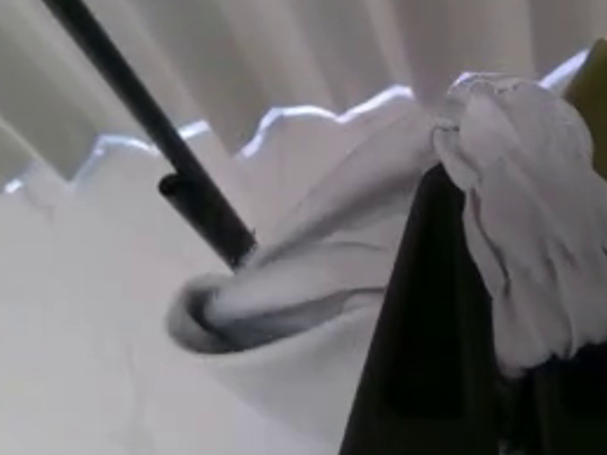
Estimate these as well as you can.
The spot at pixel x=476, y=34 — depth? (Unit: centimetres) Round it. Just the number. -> 141
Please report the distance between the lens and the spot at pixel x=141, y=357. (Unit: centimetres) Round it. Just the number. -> 150
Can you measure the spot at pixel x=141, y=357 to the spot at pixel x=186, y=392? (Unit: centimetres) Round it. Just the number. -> 12
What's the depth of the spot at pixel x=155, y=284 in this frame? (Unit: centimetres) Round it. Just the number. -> 156
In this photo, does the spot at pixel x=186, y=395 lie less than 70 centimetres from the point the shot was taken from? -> No.
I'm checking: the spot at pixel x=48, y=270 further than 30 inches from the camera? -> Yes.
